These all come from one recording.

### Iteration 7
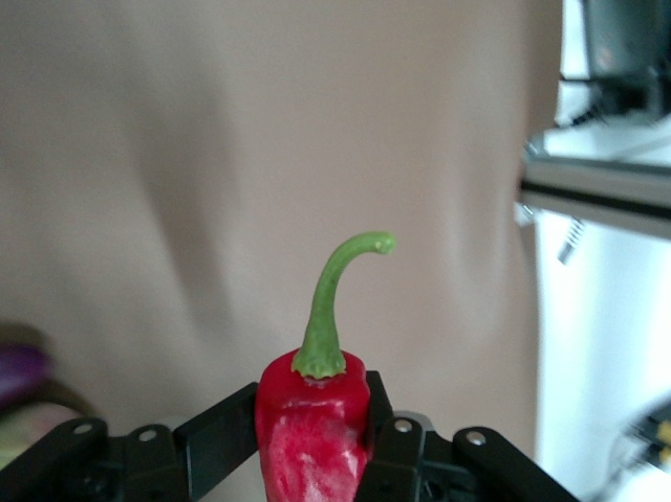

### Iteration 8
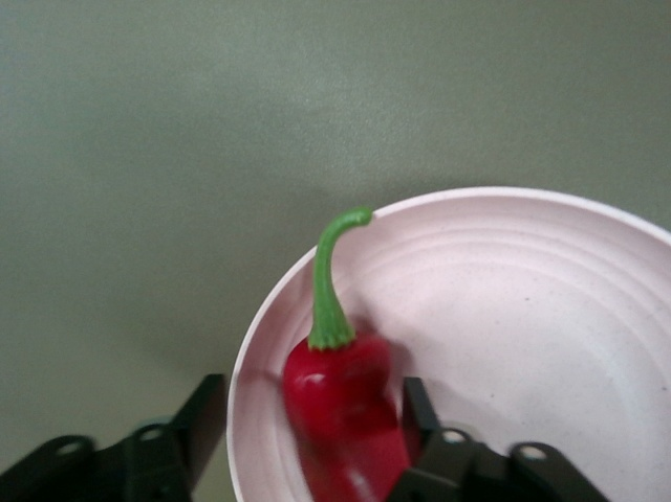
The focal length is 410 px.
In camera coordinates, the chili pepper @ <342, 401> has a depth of 14.1cm.
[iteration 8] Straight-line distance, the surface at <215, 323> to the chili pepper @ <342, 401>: 8.5cm.
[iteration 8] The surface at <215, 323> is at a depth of 19.7cm.
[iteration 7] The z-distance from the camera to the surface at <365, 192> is 30.4cm.
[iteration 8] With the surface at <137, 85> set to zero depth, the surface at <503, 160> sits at -3.9cm.
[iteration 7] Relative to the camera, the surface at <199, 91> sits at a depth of 24.3cm.
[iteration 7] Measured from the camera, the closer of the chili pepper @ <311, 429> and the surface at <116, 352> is the chili pepper @ <311, 429>.
